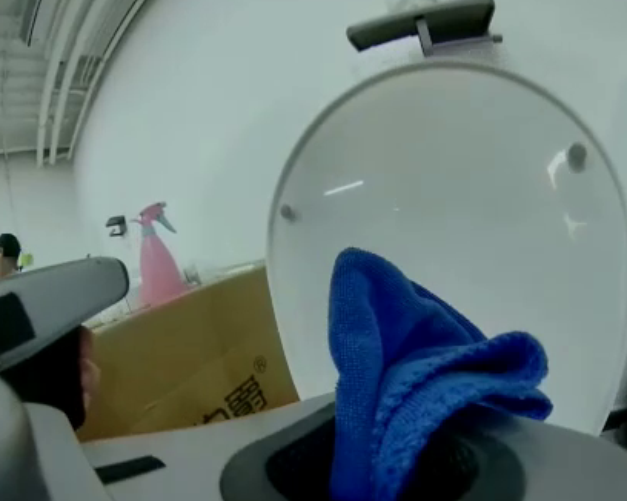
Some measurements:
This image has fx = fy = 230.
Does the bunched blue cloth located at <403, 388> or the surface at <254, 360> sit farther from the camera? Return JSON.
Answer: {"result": "surface at <254, 360>"}
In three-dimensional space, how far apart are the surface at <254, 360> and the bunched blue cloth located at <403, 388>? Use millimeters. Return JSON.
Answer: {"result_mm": 457}
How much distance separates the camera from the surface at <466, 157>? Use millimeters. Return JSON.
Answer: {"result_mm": 160}
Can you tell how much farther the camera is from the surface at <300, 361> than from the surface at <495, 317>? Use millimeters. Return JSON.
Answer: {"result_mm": 118}
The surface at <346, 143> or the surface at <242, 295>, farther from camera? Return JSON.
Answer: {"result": "surface at <242, 295>"}
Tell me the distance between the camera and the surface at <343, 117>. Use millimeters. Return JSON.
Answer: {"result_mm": 220}
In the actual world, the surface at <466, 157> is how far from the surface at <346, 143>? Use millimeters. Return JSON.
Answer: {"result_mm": 114}
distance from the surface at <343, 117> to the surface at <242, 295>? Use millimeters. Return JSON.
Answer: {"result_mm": 381}
